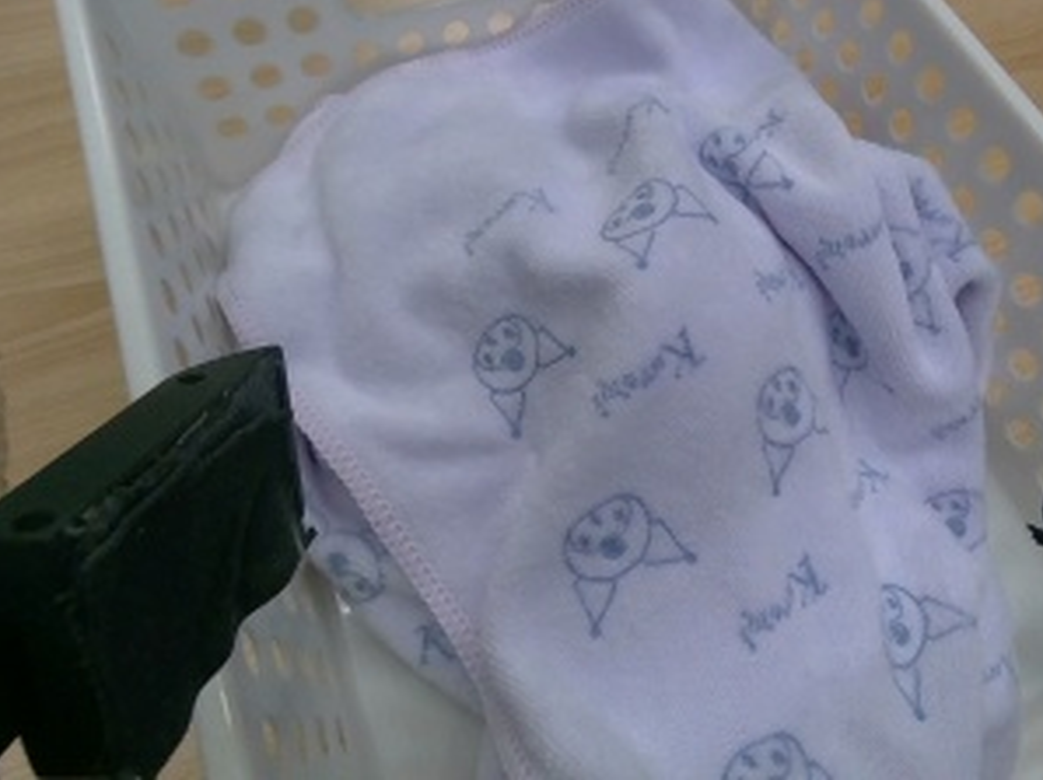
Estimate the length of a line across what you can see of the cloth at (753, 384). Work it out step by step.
Real size ~ 16.6 cm
Opposite edges: (415, 590), (977, 249)
Size in the image = sqrt((977 - 415)**2 + (590 - 249)**2) = 657 px
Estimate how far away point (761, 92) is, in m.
0.23
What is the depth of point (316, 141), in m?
0.23
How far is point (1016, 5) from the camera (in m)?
0.34
